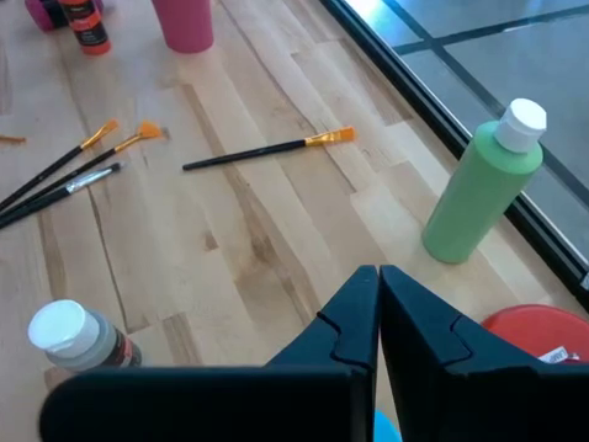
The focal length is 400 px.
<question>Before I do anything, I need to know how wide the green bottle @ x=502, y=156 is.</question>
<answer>Probably around 4.6 centimetres.</answer>
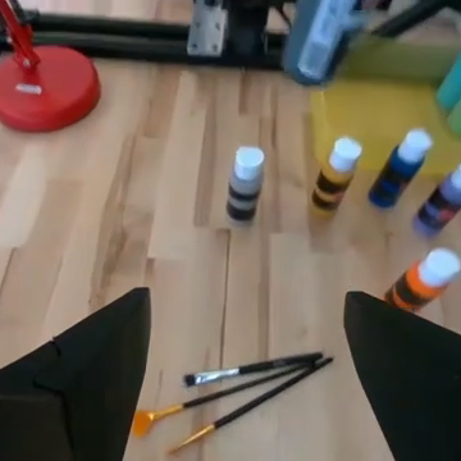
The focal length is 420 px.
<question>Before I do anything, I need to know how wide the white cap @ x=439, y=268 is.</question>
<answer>Probably around 3.4 centimetres.</answer>
